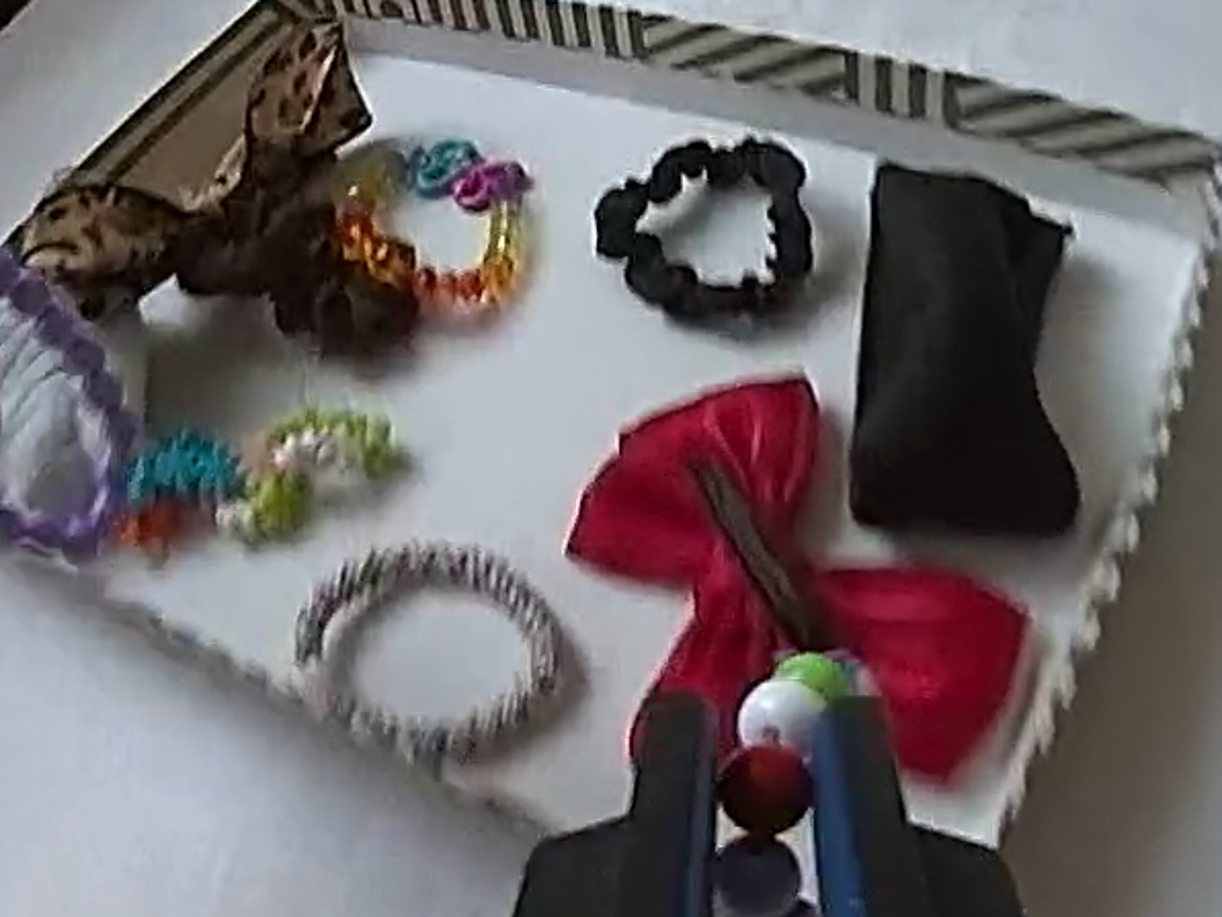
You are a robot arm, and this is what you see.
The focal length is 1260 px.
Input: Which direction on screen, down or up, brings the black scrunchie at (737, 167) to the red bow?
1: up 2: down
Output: 2
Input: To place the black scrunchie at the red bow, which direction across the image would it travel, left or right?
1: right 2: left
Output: 1
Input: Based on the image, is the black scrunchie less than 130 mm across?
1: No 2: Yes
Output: 2
